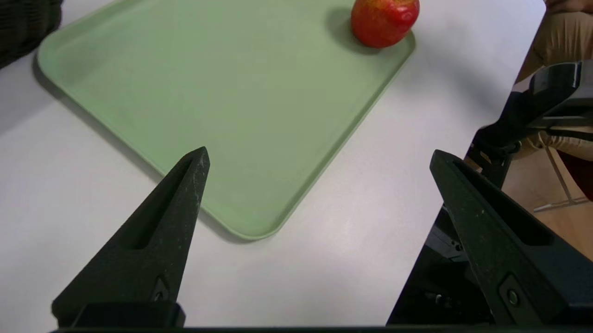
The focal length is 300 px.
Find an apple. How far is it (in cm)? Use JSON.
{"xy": [381, 17], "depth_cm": 34.4}
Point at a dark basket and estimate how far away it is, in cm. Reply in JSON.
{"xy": [29, 16], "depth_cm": 23.5}
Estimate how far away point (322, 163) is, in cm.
32.2
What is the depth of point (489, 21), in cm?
52.4
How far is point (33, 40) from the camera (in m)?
0.258
